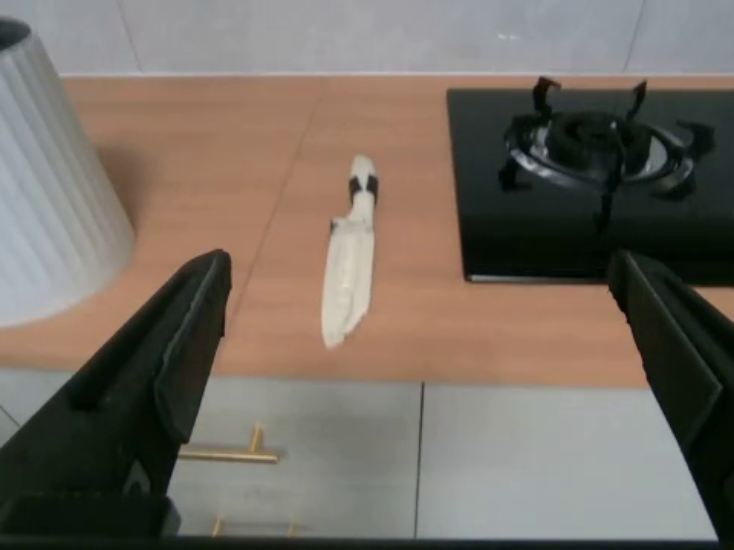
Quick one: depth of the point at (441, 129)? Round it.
Approximately 67 cm.

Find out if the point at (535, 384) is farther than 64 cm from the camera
No.

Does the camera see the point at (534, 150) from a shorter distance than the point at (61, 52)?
Yes.

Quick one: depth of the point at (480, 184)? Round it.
The depth is 56 cm.

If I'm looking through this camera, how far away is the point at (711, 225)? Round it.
The depth is 50 cm.

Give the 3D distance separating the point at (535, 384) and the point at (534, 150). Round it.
Close to 33 cm.

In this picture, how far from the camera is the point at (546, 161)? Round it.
Depth: 59 cm.

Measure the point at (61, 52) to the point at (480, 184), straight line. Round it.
approx 77 cm

